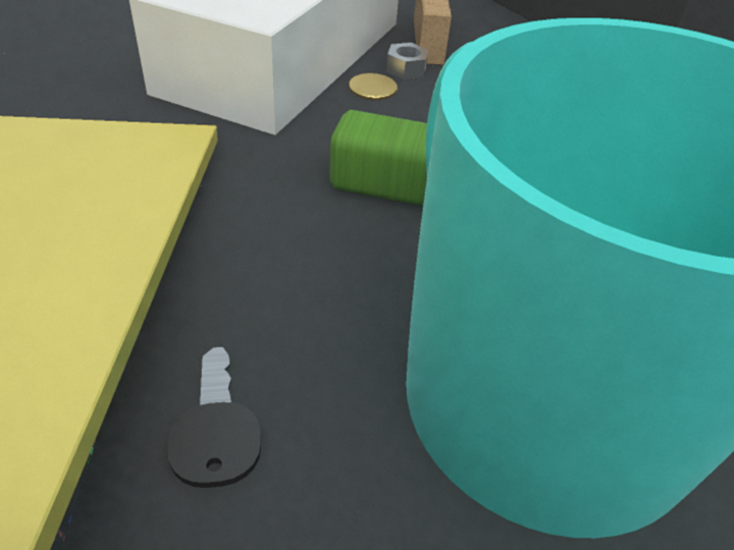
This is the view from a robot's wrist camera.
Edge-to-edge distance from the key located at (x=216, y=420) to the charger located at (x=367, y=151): 8.7 centimetres
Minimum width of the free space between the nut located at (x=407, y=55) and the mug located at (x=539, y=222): 12.4 centimetres
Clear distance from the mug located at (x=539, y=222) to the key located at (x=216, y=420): 4.2 centimetres
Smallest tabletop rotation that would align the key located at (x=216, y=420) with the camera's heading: 11°
